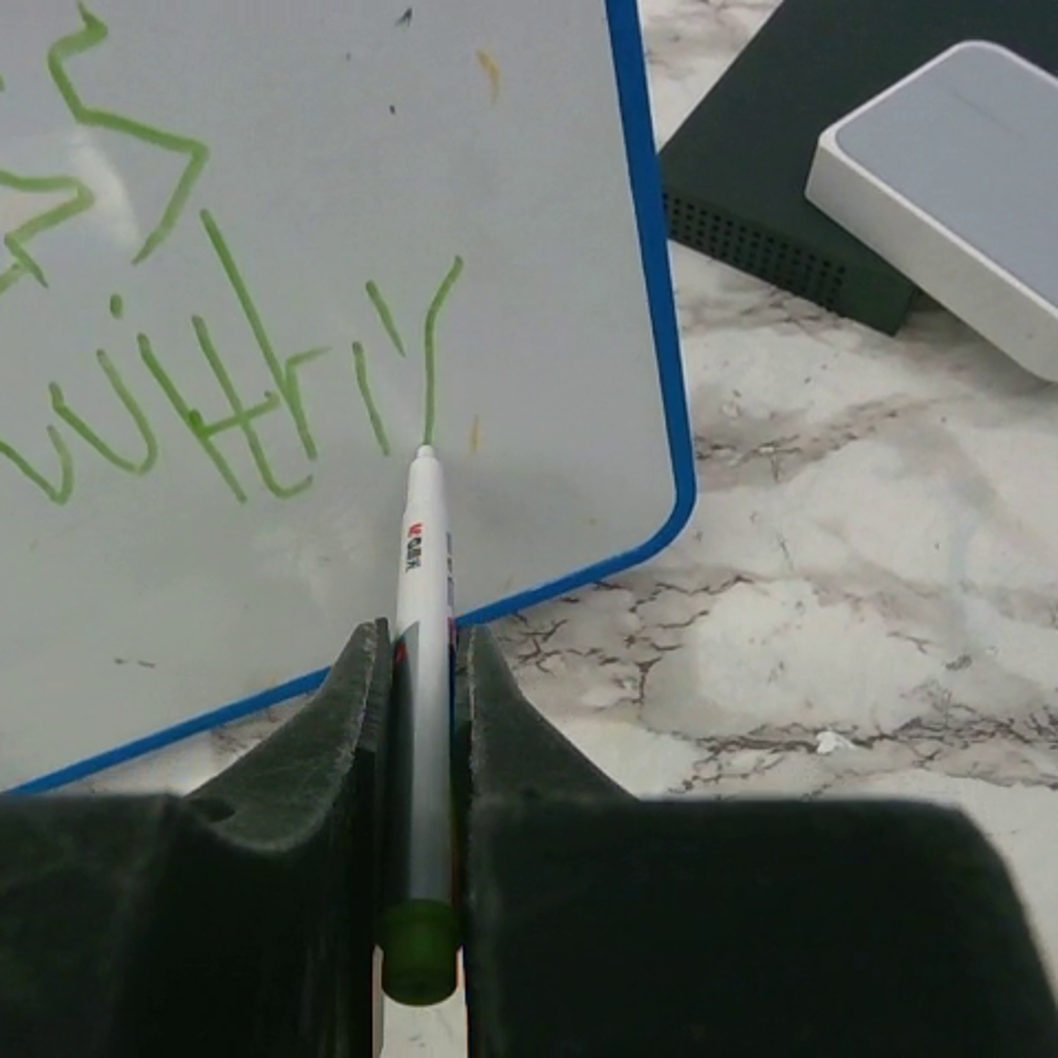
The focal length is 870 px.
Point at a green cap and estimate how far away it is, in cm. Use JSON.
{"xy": [417, 926], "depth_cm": 8.8}
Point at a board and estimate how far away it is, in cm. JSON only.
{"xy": [135, 285], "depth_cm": 16.7}
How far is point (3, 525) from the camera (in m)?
0.190
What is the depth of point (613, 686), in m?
0.251
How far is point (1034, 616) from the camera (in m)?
0.243
